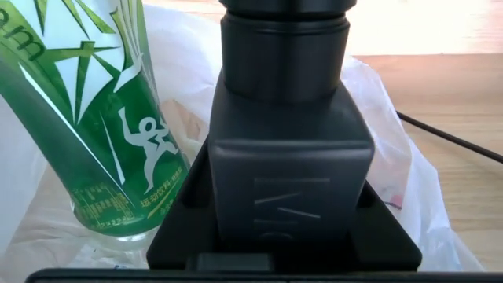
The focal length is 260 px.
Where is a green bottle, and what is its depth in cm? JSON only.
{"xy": [81, 97], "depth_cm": 9.5}
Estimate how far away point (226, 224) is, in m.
0.07
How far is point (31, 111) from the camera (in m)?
0.10
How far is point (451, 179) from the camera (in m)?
0.19
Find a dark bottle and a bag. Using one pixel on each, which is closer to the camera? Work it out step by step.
Dark bottle: at (291, 142), depth ≈ 5.6 cm
Bag: at (48, 238), depth ≈ 15.0 cm
Comparison: 5.6 < 15.0
Closer to the camera: dark bottle
